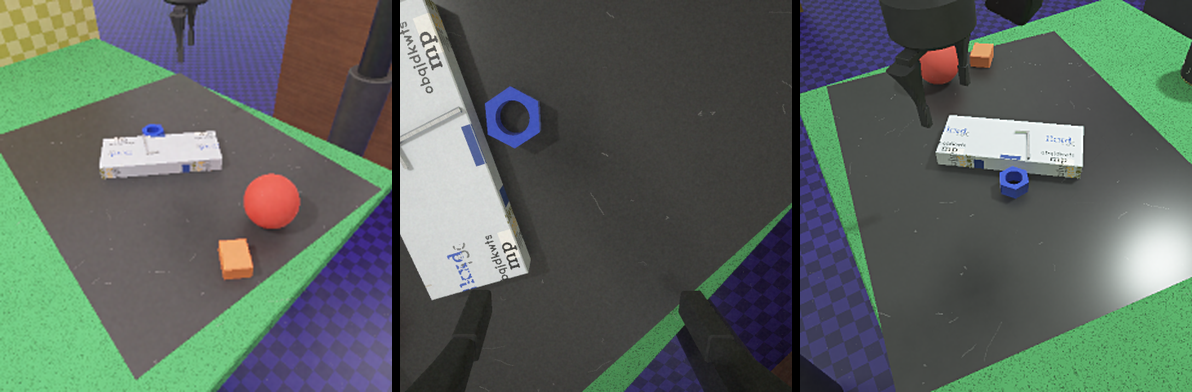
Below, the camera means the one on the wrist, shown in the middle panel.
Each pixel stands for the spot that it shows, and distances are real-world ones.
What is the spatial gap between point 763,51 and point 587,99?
0.112m

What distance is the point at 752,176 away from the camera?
0.801 feet

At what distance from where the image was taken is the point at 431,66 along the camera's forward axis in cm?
18.1

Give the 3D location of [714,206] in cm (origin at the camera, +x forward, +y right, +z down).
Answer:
(24.7, 8.2, 0.7)

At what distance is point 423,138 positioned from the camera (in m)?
0.192

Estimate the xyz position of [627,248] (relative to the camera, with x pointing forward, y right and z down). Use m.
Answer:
(0.250, 0.022, 0.039)

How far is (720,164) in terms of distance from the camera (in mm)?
239

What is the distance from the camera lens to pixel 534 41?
204 mm

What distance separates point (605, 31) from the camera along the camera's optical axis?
20.8cm

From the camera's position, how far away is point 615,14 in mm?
206

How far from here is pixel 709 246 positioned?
256 mm

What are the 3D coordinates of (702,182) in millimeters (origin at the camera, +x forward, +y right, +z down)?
(242, 72, -9)

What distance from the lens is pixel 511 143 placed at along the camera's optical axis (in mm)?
203
